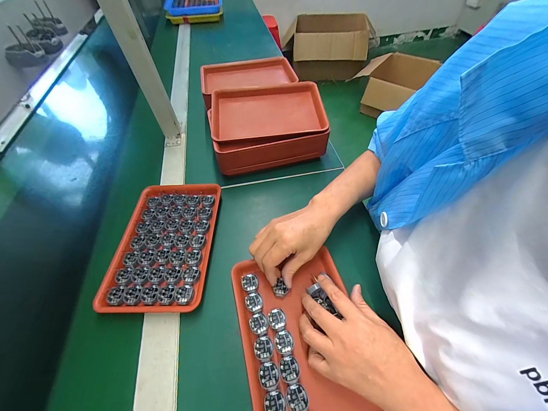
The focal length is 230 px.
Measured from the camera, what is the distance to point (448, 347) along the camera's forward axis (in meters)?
0.225

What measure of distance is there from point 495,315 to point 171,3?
1.724m

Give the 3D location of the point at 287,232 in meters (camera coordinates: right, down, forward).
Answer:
(0.018, 0.036, 0.314)

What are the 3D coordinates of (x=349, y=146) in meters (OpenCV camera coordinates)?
(0.532, -0.414, 1.649)

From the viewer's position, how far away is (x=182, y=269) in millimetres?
372

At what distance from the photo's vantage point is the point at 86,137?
1296mm

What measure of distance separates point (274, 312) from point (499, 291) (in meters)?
0.247

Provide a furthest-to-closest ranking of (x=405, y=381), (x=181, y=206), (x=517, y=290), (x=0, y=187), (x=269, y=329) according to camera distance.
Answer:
(x=0, y=187) → (x=181, y=206) → (x=269, y=329) → (x=405, y=381) → (x=517, y=290)

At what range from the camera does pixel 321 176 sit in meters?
0.508

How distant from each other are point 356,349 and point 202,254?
260 millimetres

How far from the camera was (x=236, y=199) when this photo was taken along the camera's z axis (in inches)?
18.56

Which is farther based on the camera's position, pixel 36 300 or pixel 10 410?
pixel 36 300

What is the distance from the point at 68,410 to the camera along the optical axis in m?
0.751

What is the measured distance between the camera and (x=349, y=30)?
1.804 meters

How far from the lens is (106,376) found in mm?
849

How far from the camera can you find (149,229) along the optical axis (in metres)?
0.420

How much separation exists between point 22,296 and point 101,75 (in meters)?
0.954

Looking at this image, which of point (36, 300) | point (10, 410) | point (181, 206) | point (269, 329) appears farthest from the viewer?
point (36, 300)

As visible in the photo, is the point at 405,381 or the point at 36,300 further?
the point at 36,300

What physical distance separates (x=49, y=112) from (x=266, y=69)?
1167mm

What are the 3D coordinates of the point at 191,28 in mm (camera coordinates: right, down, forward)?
(-375, -803, 1061)

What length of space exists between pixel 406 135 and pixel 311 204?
0.155 meters

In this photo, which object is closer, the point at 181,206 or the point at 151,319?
the point at 151,319
